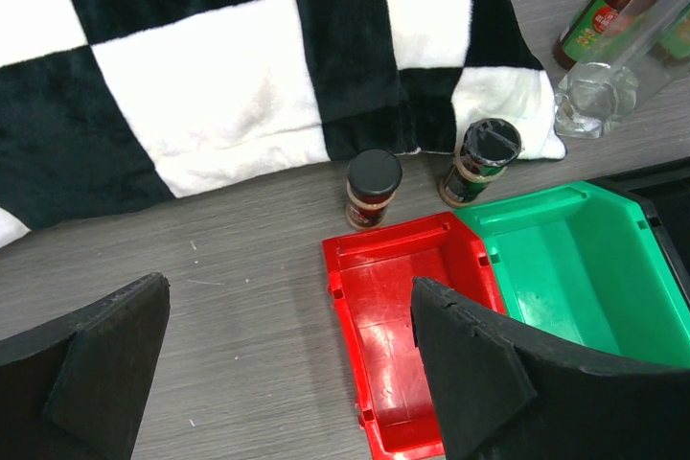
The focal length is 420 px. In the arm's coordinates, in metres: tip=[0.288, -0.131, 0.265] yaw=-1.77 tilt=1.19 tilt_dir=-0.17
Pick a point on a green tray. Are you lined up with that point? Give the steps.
Green tray: at (587, 285)
Spot straight below the gripper: (314, 334)
Offset right in the image ~ 0.248 m
Offset up in the image ~ 0.040 m
Image right, in the arm's axes = (cos(yaw), sin(yaw)) = (cos(-1.77), sin(-1.77)) = (-0.198, -0.980)
Image up, in the arm's axes = (-sin(yaw), cos(yaw)) = (0.980, -0.198)
Move = offset right * image right + offset up * image up = 0.248 * (-0.198, -0.980) + 0.040 * (0.980, -0.198) = (-0.010, -0.251) m
Target = tip + move = (0.288, -0.131) + (-0.010, -0.251) = (0.278, -0.382) m
Length of the move = sqrt((-0.010)**2 + (-0.251)**2) = 0.251 m
Lined up (within 0.02 m)? 0.251 >= 0.02, so no
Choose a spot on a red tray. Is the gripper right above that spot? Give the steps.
Red tray: at (429, 246)
Spot straight below the gripper: (314, 334)
Offset right in the image ~ 0.108 m
Offset up in the image ~ 0.076 m
Image right, in the arm's axes = (cos(yaw), sin(yaw)) = (cos(-1.77), sin(-1.77)) = (-0.198, -0.980)
Image up, in the arm's axes = (-sin(yaw), cos(yaw)) = (0.980, -0.198)
Move = offset right * image right + offset up * image up = 0.108 * (-0.198, -0.980) + 0.076 * (0.980, -0.198) = (0.053, -0.121) m
Target = tip + move = (0.288, -0.131) + (0.053, -0.121) = (0.341, -0.252) m
Length of the move = sqrt(0.053**2 + (-0.121)**2) = 0.132 m
Lined up (within 0.02 m)? 0.132 >= 0.02, so no
